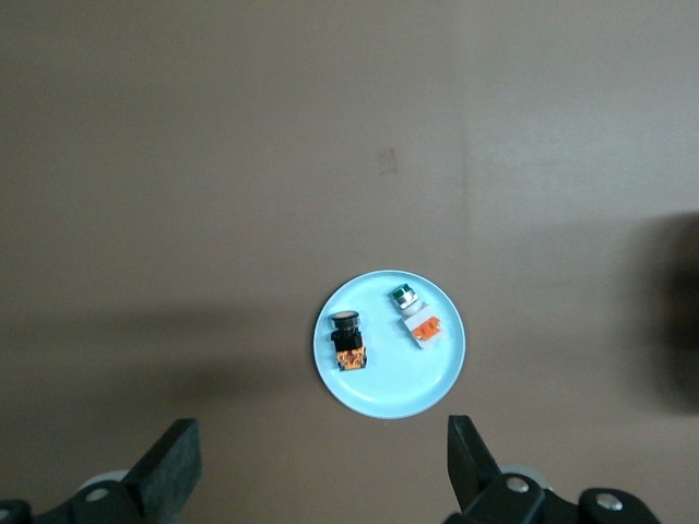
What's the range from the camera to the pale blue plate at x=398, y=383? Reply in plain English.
In this image, the depth of the pale blue plate at x=398, y=383 is roughly 20.9 inches.

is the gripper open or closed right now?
it's open, with a wide gap between the two fingers.

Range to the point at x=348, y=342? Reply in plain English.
The camera sees the point at x=348, y=342 at a depth of 19.8 inches.

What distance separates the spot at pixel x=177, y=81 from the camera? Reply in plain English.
From where the picture was taken, the spot at pixel x=177, y=81 is about 20.0 inches away.

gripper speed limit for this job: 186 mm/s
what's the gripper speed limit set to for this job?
it's set to 186 mm/s.

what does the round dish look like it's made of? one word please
plastic

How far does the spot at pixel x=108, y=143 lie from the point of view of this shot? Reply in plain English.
The estimated depth of the spot at pixel x=108, y=143 from the camera is 20.3 inches.

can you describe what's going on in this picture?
a round light blue plate sits on a plain brownish-grey surface with two small items on it, one black with an orange patterned part and one white and silver with orange and green bits. two dark gripper fingers reach in from the bottom edge, and there's a blurry dark shape at the right side.

